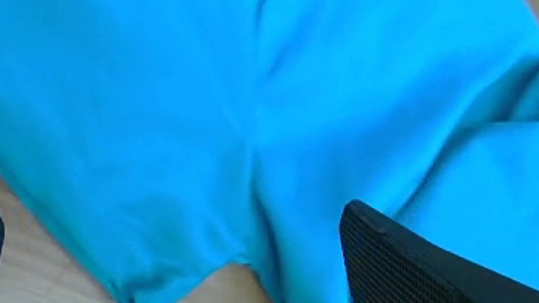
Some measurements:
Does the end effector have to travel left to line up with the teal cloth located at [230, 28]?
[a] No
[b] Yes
a

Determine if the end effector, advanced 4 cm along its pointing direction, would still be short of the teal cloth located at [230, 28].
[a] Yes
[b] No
a

